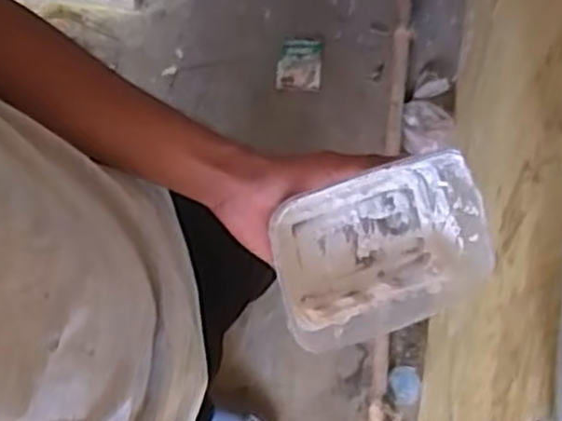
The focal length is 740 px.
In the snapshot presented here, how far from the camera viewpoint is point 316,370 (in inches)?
55.43

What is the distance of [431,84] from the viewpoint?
1575 mm

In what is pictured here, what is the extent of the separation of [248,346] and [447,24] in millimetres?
823

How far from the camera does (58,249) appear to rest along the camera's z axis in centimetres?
39.5

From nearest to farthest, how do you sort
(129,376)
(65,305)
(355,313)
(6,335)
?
(6,335)
(65,305)
(129,376)
(355,313)

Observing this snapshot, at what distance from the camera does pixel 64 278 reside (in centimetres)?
39.5

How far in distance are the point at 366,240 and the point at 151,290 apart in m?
0.197

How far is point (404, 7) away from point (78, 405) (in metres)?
1.316

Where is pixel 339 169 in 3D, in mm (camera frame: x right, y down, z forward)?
(44, -30, 558)

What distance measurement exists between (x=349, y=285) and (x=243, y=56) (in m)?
1.135

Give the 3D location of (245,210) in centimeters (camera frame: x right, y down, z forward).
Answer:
(-2.7, 0.0, 56.3)

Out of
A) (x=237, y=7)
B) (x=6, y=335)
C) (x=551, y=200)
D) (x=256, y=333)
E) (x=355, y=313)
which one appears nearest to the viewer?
(x=6, y=335)

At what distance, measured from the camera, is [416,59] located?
1588 millimetres

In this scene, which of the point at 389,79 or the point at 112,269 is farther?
the point at 389,79

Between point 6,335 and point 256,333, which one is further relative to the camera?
point 256,333

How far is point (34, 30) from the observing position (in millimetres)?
472

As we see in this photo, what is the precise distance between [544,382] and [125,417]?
409mm

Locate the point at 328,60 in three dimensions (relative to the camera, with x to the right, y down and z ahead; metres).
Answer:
(0.103, -0.326, 1.615)

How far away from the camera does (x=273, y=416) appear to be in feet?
4.632

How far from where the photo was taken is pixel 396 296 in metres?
0.594

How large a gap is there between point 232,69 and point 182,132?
115.3 centimetres

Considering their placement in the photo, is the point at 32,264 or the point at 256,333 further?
the point at 256,333

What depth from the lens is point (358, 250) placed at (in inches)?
23.64
